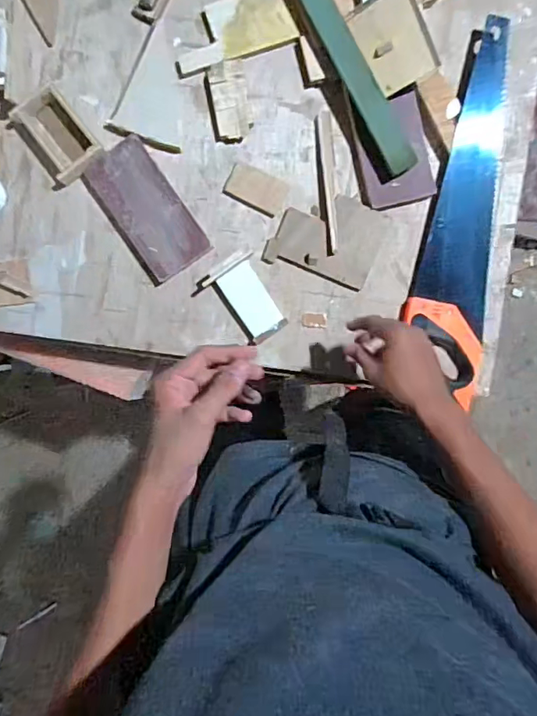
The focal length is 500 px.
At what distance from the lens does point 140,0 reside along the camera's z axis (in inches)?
25.59

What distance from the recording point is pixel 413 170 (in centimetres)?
67.1

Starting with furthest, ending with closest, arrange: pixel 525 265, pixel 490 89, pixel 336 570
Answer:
pixel 525 265 → pixel 490 89 → pixel 336 570

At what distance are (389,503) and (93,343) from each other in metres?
0.47

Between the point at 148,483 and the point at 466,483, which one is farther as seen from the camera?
the point at 466,483

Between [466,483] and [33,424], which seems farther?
[33,424]

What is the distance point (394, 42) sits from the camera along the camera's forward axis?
62.5cm

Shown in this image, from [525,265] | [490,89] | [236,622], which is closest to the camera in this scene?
[236,622]

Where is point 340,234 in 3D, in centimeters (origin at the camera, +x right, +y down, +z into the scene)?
(10.1, -17.4, 68.8)

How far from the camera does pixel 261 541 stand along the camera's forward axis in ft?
1.30

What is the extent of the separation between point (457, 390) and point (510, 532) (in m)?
0.30

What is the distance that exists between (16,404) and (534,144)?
160.3 centimetres

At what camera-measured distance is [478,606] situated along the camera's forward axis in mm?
372

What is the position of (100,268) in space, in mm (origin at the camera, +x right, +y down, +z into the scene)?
(-246, -131, 705)

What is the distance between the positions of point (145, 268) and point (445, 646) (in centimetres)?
56.3

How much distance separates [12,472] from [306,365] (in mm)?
1183

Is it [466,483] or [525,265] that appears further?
[525,265]

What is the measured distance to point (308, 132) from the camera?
0.69 metres

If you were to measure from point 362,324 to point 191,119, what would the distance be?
385 millimetres

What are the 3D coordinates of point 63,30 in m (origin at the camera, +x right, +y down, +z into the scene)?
(-0.294, -0.469, 0.666)

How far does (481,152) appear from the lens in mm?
674

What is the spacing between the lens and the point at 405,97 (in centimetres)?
65.2

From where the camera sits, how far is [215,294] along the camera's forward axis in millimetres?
714
